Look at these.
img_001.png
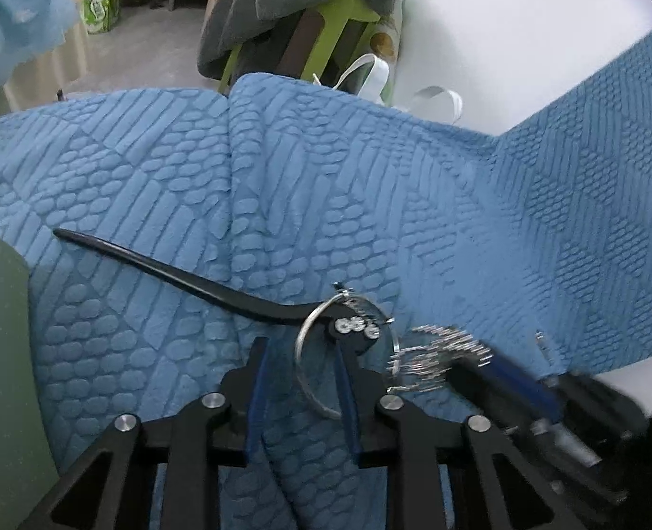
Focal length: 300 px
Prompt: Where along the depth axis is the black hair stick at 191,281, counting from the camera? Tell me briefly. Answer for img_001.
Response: About 12.1 cm from the camera.

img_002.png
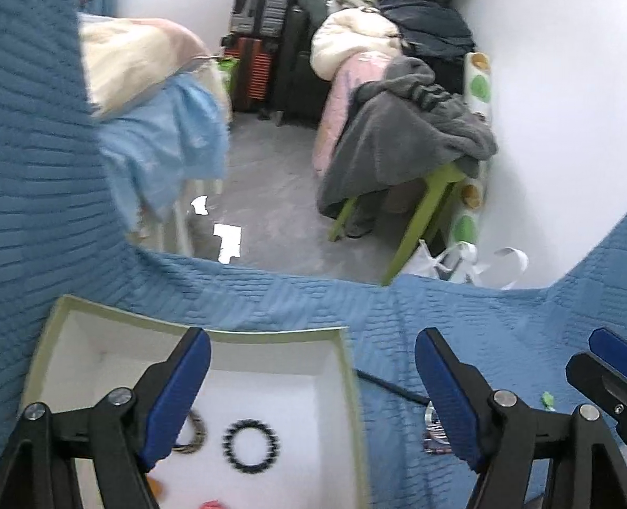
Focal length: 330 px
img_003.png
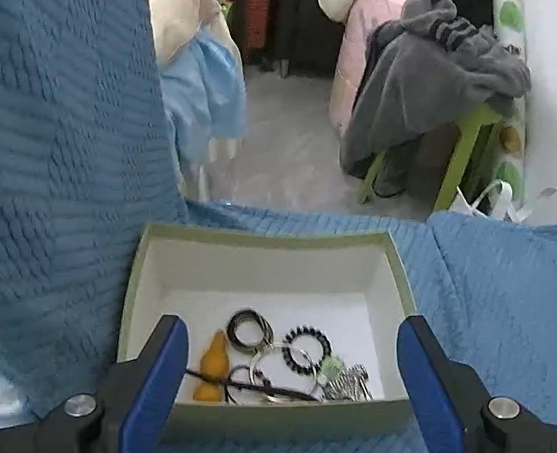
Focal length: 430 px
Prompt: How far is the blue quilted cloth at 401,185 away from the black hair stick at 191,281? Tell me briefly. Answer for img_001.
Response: About 16.9 cm, straight-line.

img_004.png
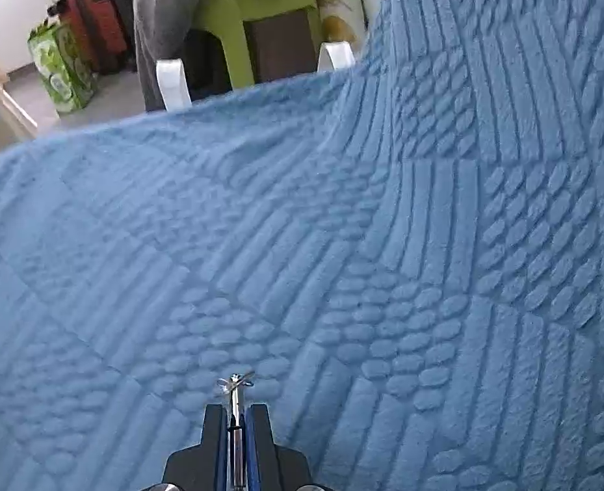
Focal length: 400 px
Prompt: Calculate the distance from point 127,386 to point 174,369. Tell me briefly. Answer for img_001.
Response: Looks like 2.4 cm.

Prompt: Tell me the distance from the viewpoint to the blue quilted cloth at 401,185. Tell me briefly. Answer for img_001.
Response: Estimated at 21.9 cm.

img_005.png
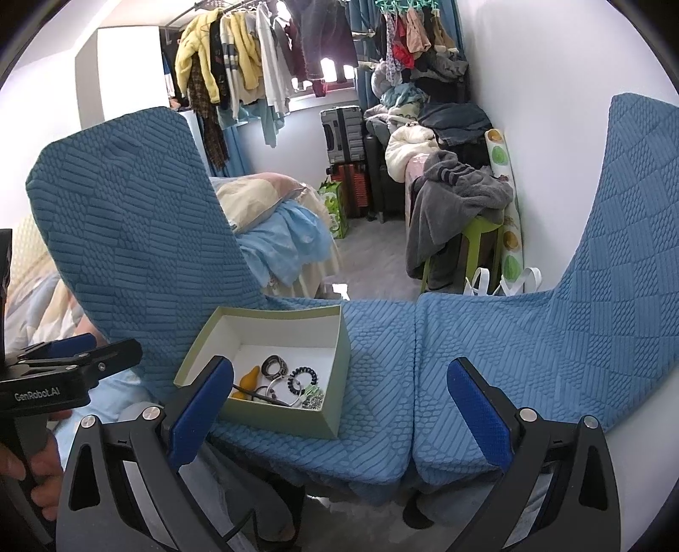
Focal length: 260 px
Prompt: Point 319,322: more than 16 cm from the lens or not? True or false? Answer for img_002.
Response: True.

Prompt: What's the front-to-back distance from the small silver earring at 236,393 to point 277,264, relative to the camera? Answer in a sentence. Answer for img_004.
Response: It's 6.7 cm deeper.

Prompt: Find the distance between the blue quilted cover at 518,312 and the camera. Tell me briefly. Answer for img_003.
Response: Around 49.0 cm.

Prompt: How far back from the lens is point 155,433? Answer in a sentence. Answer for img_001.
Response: I'd say 6.2 cm.

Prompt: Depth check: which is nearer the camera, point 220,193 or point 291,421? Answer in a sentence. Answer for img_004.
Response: It looks like point 291,421 is nearer.

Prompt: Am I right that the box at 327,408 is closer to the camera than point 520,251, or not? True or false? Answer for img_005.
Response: True.

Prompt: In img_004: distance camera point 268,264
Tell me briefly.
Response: Maybe 19.2 cm.

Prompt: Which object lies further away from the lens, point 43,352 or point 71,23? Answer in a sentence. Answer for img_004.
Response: That would be point 71,23.

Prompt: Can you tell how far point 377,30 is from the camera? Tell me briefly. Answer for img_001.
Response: Approximately 56.0 cm.

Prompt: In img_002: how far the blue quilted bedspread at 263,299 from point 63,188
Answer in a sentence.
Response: The distance is about 25.6 cm.

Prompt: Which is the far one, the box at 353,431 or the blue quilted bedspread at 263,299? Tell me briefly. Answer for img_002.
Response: The blue quilted bedspread, by depth.

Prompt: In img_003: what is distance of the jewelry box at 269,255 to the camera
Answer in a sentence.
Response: That's 42.3 cm.

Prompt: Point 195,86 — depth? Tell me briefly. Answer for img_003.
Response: Depth: 62.5 cm.

